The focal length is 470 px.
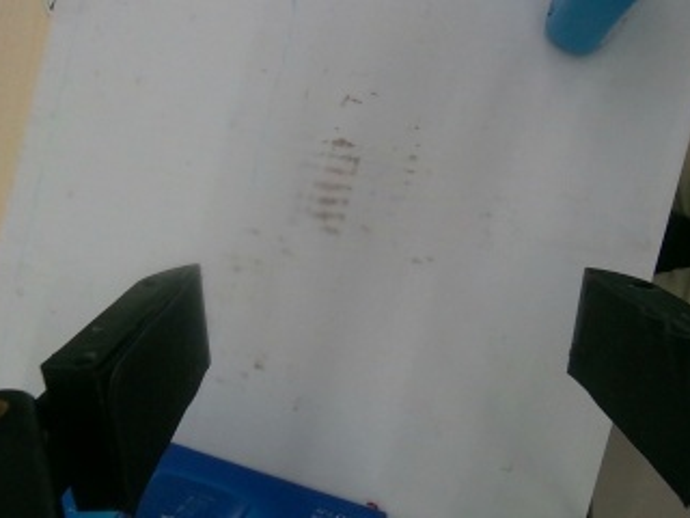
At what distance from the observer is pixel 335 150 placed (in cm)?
35.8

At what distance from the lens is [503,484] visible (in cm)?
33.9

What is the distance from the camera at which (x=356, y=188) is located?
14.01 inches

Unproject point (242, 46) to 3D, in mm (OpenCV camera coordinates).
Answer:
(-81, -168, 369)

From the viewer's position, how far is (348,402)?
0.355 meters

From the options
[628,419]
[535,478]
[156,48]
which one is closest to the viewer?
[628,419]

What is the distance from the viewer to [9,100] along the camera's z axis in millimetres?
398

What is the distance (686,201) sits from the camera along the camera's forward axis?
49.3 cm

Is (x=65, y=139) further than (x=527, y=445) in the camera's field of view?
Yes

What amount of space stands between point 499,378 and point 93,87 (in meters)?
0.398

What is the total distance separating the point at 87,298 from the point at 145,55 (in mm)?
206

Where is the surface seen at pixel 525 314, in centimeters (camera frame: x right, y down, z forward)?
(13.0, 4.0, 33.9)

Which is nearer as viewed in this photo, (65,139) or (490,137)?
(490,137)

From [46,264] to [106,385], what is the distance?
393 mm

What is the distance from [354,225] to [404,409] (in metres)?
0.142

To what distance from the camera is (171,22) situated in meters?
0.377

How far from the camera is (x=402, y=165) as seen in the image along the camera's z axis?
0.352m

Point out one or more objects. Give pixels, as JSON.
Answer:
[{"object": "blue box", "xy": [242, 497]}]
